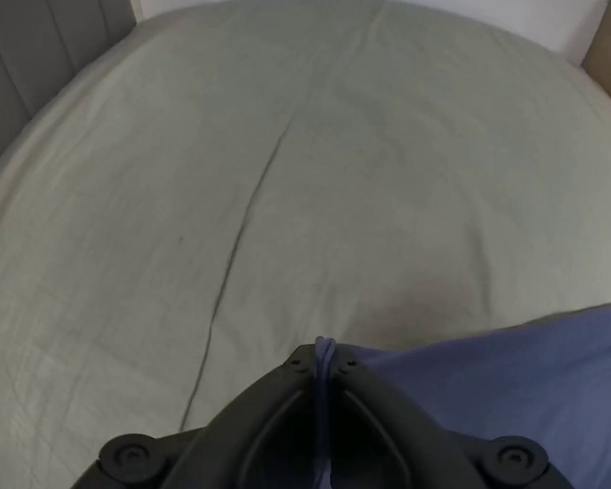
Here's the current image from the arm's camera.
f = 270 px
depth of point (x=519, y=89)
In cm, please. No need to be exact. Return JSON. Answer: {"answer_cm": 28}
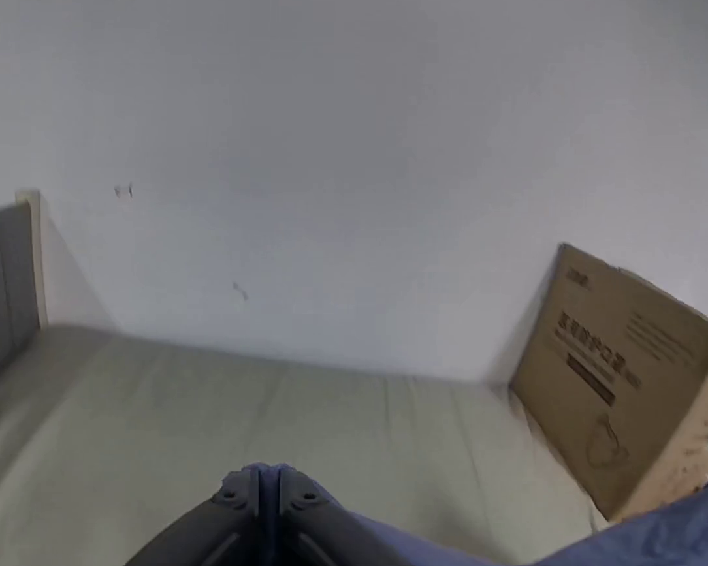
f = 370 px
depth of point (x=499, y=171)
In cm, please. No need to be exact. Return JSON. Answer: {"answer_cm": 96}
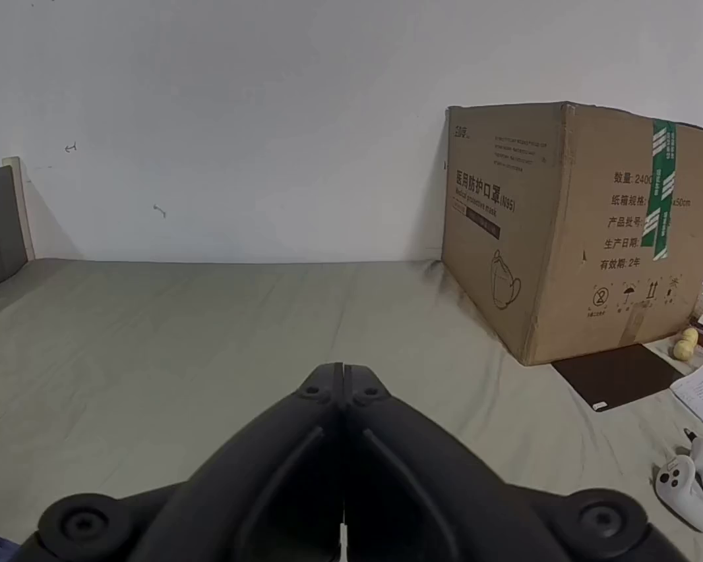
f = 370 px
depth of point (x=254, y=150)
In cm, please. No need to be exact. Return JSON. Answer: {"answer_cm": 105}
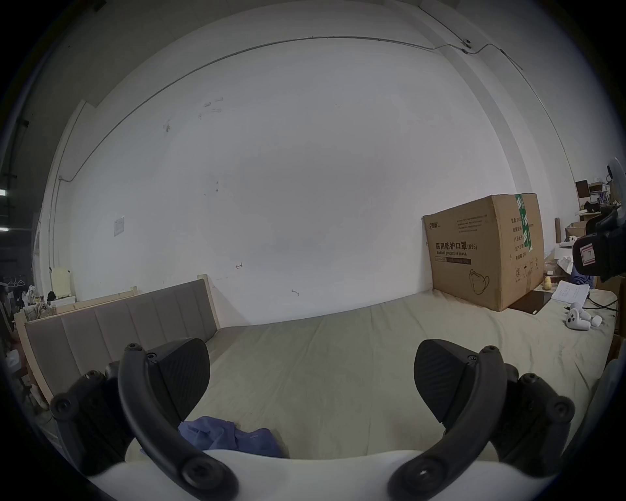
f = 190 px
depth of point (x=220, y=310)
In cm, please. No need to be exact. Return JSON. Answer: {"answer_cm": 113}
